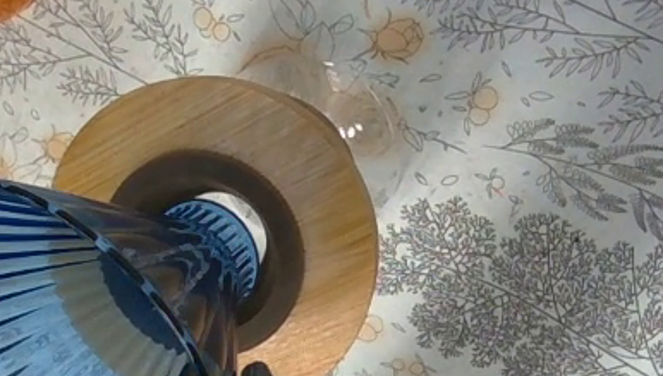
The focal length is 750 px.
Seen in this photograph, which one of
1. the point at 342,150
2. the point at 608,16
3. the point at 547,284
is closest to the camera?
the point at 342,150

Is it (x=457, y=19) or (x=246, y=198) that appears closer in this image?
(x=246, y=198)

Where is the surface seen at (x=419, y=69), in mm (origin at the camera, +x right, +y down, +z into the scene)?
(36, -50, 336)

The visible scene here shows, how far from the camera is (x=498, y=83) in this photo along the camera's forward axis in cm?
33.1

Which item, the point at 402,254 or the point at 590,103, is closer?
the point at 590,103

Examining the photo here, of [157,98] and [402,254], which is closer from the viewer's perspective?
[157,98]

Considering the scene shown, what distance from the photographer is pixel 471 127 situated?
33.7cm

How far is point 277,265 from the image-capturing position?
207 mm

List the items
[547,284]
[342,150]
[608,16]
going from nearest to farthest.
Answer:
[342,150] → [608,16] → [547,284]

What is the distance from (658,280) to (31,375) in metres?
0.272

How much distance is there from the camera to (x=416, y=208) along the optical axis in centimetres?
34.8

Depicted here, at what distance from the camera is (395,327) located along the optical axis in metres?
0.362

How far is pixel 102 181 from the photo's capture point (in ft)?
0.694

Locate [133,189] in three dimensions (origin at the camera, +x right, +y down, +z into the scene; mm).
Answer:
(-57, 0, 210)

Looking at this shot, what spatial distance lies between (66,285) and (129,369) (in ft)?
0.086

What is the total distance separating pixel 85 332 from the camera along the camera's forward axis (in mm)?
176

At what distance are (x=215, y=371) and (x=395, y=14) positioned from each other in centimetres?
23.8

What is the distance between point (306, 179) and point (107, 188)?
2.31 inches

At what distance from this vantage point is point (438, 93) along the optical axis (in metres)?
0.336

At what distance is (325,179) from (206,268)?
0.049m

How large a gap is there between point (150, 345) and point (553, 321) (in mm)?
224

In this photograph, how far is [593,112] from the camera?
32.8 cm

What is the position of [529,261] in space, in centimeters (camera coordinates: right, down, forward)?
(8.7, 3.4, 34.5)
